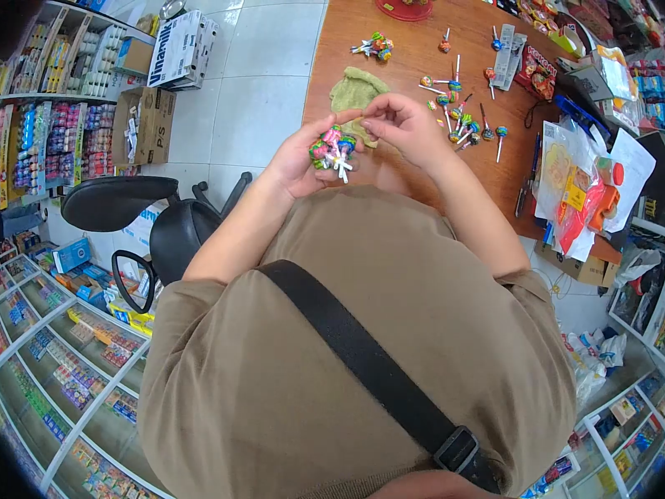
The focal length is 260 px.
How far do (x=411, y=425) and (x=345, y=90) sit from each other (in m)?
0.515

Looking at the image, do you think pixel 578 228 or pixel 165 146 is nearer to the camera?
pixel 578 228

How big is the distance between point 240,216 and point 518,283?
0.356 m

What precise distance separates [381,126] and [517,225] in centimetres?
48.4

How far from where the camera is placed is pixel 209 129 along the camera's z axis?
122.2cm

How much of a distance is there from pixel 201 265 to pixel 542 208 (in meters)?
0.629

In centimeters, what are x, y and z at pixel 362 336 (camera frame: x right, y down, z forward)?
(1.9, 5.5, 15.4)

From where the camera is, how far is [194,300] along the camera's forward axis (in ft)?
0.832

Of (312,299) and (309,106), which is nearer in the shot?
(312,299)

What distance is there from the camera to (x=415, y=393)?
0.423ft

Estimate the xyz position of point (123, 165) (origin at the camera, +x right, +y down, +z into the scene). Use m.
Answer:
(-1.252, -0.475, 1.076)

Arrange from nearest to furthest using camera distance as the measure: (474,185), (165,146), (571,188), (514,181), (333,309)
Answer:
(333,309), (474,185), (571,188), (514,181), (165,146)

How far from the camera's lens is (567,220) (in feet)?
1.258

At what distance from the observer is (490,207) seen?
27.8 cm

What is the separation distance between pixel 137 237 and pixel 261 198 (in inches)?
61.69

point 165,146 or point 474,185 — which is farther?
point 165,146

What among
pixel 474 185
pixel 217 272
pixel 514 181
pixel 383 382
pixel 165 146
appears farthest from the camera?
pixel 165 146

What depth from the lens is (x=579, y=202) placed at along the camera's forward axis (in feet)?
1.164

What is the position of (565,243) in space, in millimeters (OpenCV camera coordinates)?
(512, -6, 387)

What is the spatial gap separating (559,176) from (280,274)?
1.881 ft

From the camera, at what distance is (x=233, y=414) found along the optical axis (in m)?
0.123

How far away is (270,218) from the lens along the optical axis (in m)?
0.310

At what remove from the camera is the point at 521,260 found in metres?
0.289
